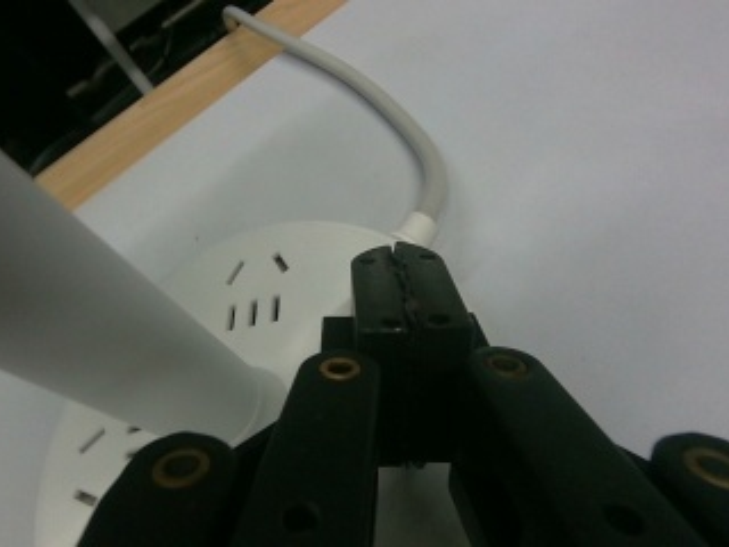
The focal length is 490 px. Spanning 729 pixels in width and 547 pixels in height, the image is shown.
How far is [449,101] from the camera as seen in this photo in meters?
0.190

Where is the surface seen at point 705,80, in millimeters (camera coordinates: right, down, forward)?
(107, -61, 159)

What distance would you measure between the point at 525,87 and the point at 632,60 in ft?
0.117

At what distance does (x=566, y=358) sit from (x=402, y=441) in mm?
64

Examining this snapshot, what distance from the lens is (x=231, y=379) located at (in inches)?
3.74

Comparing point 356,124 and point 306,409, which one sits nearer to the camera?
point 306,409

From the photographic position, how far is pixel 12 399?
0.179 meters

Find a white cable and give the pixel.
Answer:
[422,144]

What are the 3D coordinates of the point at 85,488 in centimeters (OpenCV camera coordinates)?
(-6.6, 5.1, 11.3)

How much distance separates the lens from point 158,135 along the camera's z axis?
9.67 inches

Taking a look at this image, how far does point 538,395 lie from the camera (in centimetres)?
6.6

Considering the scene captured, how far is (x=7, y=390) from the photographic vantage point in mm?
182

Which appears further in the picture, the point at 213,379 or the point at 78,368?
the point at 213,379

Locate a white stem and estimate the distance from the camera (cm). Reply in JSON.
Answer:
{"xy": [12, 297], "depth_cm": 5.8}

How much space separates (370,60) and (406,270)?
0.158 m

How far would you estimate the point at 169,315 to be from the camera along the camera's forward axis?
8.0 centimetres

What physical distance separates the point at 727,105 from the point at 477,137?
7.3 centimetres

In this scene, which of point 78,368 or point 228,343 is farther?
point 228,343

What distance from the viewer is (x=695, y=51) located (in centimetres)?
16.6
